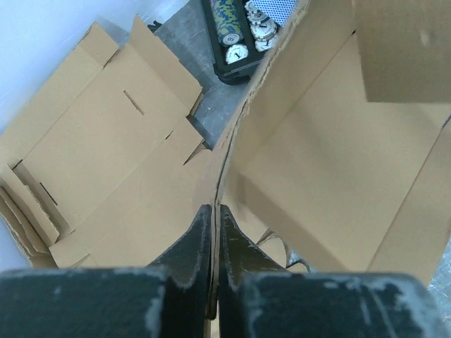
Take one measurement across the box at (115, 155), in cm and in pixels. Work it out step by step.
Physical size ≈ 43.8 cm
Endpoints: (28, 258), (187, 71)
Size in the image = sqrt((187 - 28)^2 + (258 - 71)^2) = 245 px
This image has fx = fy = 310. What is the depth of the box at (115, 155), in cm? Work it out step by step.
Distance from the camera = focal length * physical size / size in the image = 310 * 43.8 / 245 = 55.4 cm
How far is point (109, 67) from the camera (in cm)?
55.5
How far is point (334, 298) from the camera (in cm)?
3.1
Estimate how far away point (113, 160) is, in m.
0.559
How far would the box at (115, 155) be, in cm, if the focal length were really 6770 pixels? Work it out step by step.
Distance from the camera = focal length * physical size / size in the image = 6770 * 43.8 / 245 = 1210.3 cm
